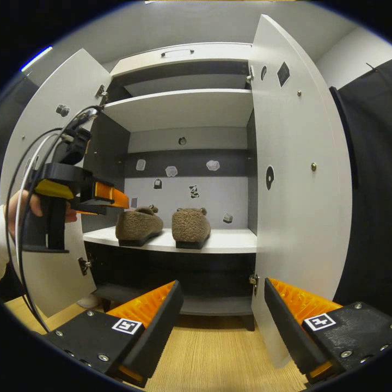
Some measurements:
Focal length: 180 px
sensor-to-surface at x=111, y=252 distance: 54 cm
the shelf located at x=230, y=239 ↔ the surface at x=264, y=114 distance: 35 cm
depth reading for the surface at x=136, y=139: 69 cm
